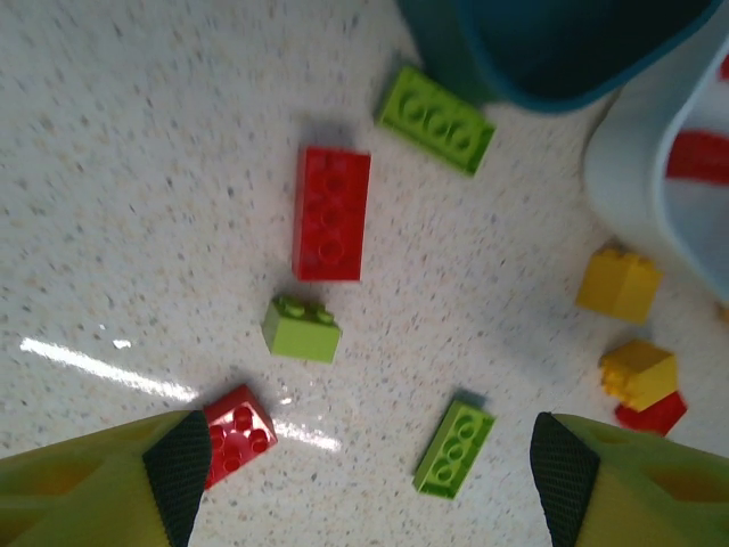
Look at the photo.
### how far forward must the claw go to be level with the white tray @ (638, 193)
approximately 17.1 cm

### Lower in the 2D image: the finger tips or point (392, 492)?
point (392, 492)

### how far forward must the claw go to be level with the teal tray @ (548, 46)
approximately 22.3 cm

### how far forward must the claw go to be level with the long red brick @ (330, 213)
approximately 13.6 cm

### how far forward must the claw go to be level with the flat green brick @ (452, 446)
approximately 13.7 cm

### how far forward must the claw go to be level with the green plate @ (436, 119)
approximately 18.0 cm

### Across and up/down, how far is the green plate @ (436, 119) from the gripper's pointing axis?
right by 3.4 cm; up by 3.9 cm

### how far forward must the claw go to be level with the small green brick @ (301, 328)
approximately 10.8 cm

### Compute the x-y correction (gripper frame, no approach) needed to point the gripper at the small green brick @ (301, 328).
left by 3.3 cm; down by 4.7 cm

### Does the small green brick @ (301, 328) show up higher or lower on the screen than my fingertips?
higher

